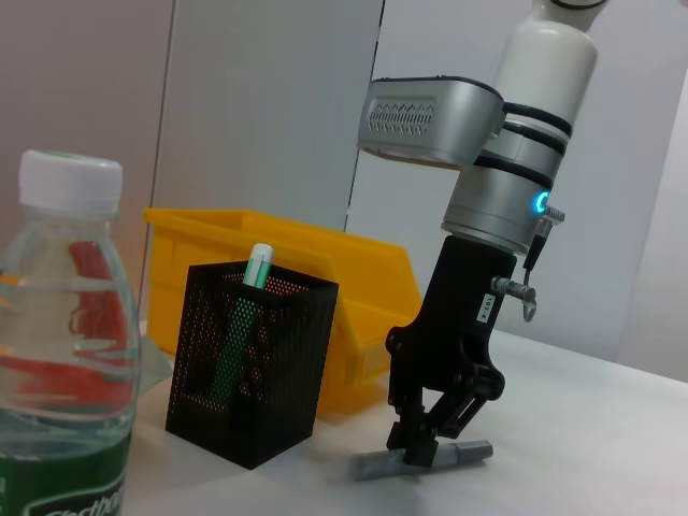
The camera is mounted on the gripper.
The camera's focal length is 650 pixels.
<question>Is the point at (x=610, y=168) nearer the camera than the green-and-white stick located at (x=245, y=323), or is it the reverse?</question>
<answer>I'd say the green-and-white stick located at (x=245, y=323).</answer>
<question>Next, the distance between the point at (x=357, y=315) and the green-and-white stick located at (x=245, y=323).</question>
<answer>Around 23.1 centimeters.</answer>
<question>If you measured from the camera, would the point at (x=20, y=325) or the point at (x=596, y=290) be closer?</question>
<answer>The point at (x=20, y=325), by the look of it.</answer>
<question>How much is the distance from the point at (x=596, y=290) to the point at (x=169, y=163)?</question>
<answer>I get 56.6 centimeters.</answer>
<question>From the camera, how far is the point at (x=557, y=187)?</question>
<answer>It's roughly 87.4 centimeters from the lens.</answer>
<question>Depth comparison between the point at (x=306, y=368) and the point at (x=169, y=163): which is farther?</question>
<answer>The point at (x=169, y=163) lies farther out.</answer>
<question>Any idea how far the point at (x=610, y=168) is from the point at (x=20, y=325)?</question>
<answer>~79.0 centimeters</answer>
